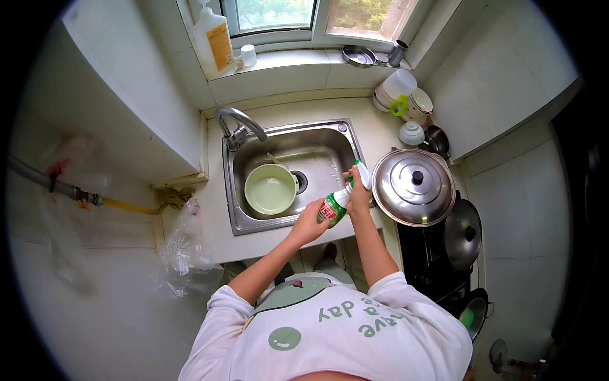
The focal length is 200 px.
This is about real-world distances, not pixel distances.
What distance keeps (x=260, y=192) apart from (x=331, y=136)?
1.292ft

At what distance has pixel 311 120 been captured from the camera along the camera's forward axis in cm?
73.1

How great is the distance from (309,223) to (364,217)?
0.130 meters

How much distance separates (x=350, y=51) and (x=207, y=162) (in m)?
0.711

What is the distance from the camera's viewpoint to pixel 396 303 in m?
0.243

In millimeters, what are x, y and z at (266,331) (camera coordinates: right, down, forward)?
(-51, 188, 216)

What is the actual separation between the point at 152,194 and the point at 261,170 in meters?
0.546

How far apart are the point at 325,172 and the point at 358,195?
0.438 m

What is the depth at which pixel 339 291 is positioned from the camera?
289 millimetres

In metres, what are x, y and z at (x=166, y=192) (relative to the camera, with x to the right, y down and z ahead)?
(-0.524, -0.007, 0.610)

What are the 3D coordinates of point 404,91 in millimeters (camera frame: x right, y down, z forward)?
(389, -395, 602)

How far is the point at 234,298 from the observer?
1.033 feet

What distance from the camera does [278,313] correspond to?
252 mm

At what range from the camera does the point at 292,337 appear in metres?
0.200

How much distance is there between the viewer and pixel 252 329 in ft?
0.732

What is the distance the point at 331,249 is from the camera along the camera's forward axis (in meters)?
1.336

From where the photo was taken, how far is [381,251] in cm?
40.5

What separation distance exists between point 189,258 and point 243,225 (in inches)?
9.44
